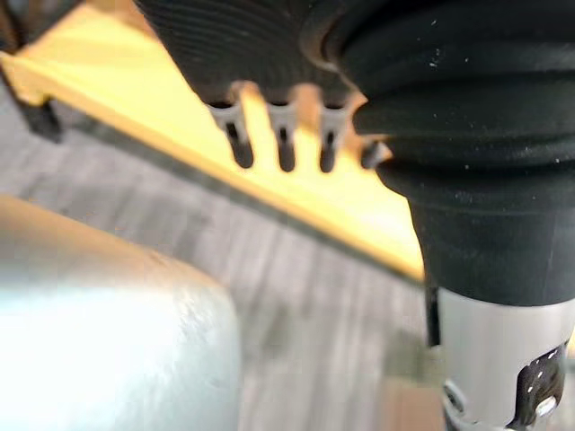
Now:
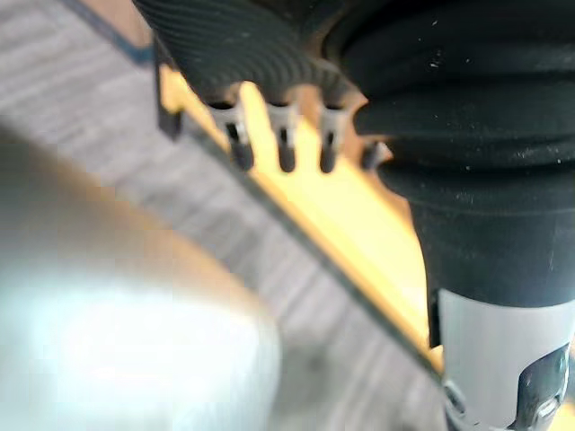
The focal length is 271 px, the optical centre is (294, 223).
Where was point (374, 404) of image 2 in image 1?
[366, 325]
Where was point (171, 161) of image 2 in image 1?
[63, 165]
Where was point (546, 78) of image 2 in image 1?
on the gripper
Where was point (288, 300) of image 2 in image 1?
[259, 267]
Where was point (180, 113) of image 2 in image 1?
[48, 103]
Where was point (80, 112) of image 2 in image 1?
out of view
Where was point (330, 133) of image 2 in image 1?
on the gripper
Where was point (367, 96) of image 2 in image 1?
on the gripper
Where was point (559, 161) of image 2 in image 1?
on the gripper
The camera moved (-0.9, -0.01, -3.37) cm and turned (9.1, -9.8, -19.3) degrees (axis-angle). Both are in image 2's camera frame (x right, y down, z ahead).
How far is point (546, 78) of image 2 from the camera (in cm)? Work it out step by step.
Match in image 1: it moves with the camera, so can't triangulate
Depth by eye ≈ 4.5 cm
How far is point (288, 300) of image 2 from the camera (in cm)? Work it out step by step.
Match in image 1: (259, 267)
Lens distortion: small
With the camera's turn undone = (259, 267) rotated by (-9.1, 9.8, 19.3) degrees = (284, 304)
Disparity in x = 284 - 288 = -4 px, too small to triangulate
Depth by eye ≈ 63.2 cm
